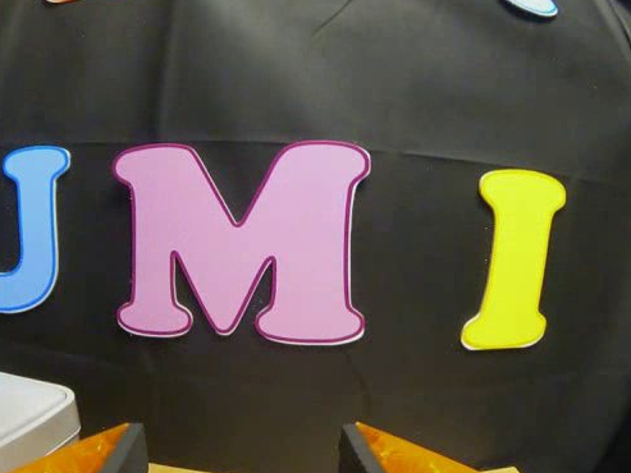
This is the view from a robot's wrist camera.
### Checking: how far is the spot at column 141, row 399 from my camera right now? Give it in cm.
54.3 cm

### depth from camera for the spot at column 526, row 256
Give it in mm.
549 mm

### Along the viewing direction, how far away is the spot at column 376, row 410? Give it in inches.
21.9 in

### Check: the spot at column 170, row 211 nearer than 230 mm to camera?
No

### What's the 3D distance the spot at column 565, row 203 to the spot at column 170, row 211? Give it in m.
0.585 m

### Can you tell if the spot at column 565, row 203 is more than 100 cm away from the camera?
No

